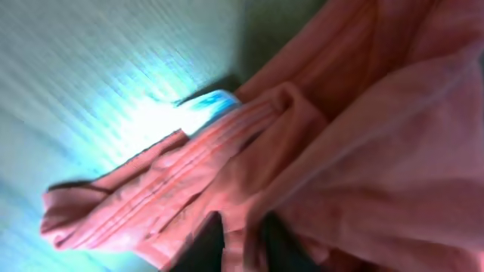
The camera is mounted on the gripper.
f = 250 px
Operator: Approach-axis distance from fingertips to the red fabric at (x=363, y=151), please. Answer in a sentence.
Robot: The red fabric at (x=363, y=151) lies ahead of the gripper tips, along the gripper axis, by 0.9 inches.
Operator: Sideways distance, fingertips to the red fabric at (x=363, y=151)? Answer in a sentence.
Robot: Seen from the wrist camera, the red fabric at (x=363, y=151) is offset from the fingertips by 2.1 inches right.
